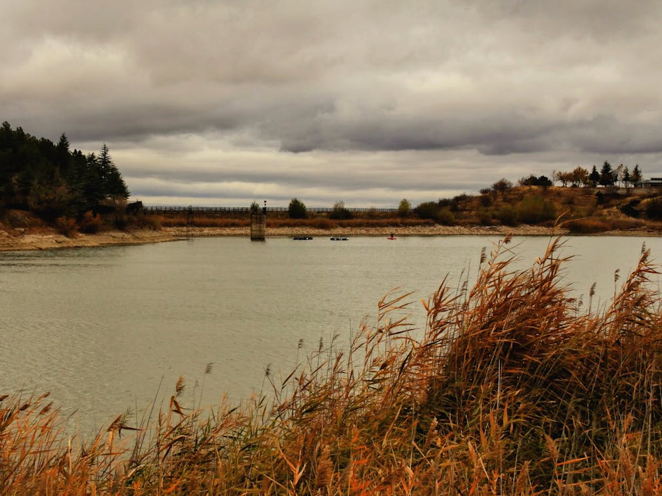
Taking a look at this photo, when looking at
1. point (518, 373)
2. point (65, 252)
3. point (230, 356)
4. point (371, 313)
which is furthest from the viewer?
point (65, 252)

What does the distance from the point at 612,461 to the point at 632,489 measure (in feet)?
5.55

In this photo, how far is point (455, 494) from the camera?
4.38 metres

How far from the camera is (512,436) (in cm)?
665

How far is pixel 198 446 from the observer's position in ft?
22.0

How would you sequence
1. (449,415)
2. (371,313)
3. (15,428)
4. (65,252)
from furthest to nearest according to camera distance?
(65,252) > (371,313) > (15,428) > (449,415)

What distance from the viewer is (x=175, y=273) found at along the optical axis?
2016 inches

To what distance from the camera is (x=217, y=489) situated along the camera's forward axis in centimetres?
539

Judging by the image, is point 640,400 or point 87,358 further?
point 87,358

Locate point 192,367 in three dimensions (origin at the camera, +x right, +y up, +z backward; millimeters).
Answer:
(-4379, -3791, -17103)

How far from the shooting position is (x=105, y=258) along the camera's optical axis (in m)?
66.8

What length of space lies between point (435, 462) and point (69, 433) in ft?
31.8

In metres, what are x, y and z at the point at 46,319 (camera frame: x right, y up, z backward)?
(-14.11, -3.57, -26.57)

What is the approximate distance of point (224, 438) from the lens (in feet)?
28.9

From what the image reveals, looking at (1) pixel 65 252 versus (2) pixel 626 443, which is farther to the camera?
(1) pixel 65 252

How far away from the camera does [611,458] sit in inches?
205

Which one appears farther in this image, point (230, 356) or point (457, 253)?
point (457, 253)

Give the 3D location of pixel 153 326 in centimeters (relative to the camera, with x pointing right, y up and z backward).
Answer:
(-824, -365, -2503)

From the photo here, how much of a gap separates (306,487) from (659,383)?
435cm

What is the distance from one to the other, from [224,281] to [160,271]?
11.3m

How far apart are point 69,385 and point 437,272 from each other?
3833cm

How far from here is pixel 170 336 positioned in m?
22.5

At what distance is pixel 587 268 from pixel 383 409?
161 ft
